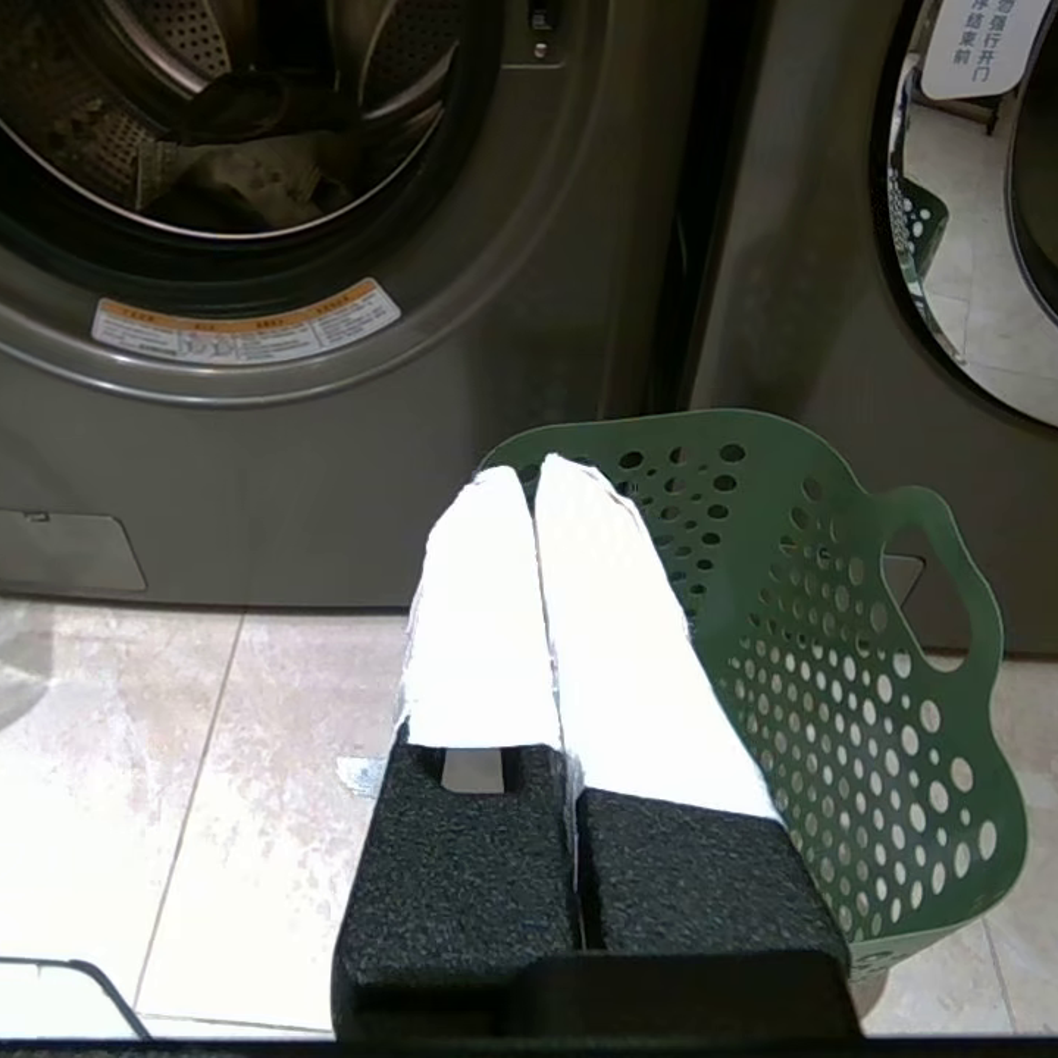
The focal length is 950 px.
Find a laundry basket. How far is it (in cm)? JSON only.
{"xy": [863, 725], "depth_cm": 66.7}
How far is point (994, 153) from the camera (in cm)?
55.8
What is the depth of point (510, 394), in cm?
77.6
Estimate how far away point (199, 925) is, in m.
0.776
